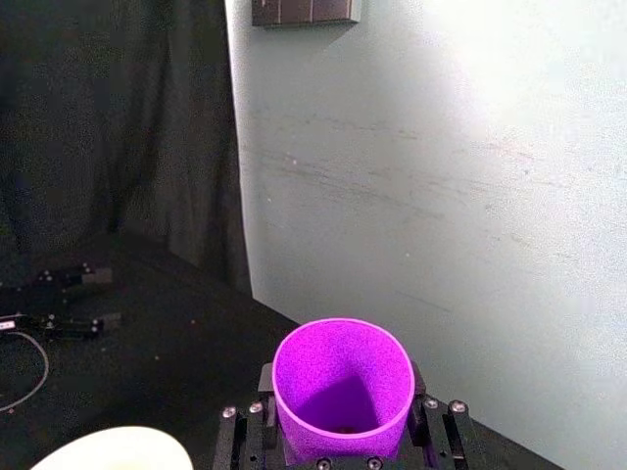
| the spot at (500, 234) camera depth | 66.4 centimeters. |
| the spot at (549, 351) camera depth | 66.3 centimeters. |
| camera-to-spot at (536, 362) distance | 68.2 centimeters. |
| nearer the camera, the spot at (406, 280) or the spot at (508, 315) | The spot at (508, 315). |
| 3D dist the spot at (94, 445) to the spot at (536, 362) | 68.6 centimeters. |
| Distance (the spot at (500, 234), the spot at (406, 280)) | 21.6 centimeters. |
